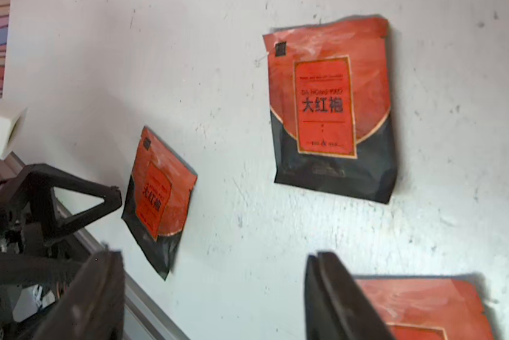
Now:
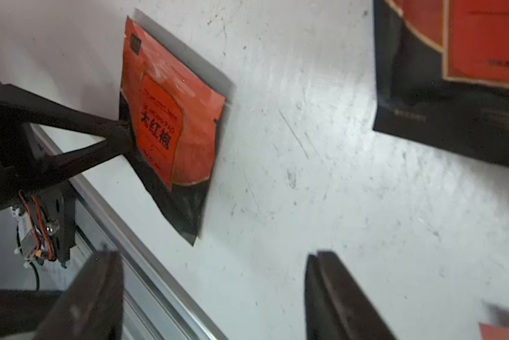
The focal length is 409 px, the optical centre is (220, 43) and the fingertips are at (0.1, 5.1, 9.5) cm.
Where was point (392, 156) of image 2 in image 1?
[284, 197]
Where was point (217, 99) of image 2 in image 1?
[192, 176]
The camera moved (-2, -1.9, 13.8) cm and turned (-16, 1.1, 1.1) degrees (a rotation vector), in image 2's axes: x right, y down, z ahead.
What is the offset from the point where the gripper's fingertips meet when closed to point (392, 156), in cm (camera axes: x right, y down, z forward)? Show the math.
Match in image 1: (284, 197)
Lens distortion: small
Without the rotation = (284, 197) rotated by (16, -1.1, -1.1) degrees = (274, 75)
Parallax in x = 274 - 392 = -118 px
Pixels from centre = 274 - 220 = 54 px
Depth = (focal length × move right - pixels from centre × move ahead) / parallax = (409 × (-2) - 54 × 13.8) / (-118) = (-818 - 745.2) / (-118) = -1563.2 / (-118) = 13.2 cm
Right of the camera ≈ 5.6 cm
Down from the camera ≈ 3.4 cm
Offset = (right, down, depth) - fingertips = (5.6, 3.4, 13.2) - (0.1, 5.1, 9.5) = (5.5, -1.7, 3.7) cm
Between the fingers? no
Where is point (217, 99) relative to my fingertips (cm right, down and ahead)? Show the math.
Match in image 1: (192, 176)
Lens distortion: small, but non-square pixels can throw off triangulation
Depth ≈ 18.3 cm
Right of the camera ≈ -0.2 cm
Down from the camera ≈ 2.3 cm
Offset = (right, down, depth) - fingertips = (-0.2, 2.3, 18.3) - (0.1, 5.1, 9.5) = (-0.3, -2.8, 8.8) cm
Between the fingers? no
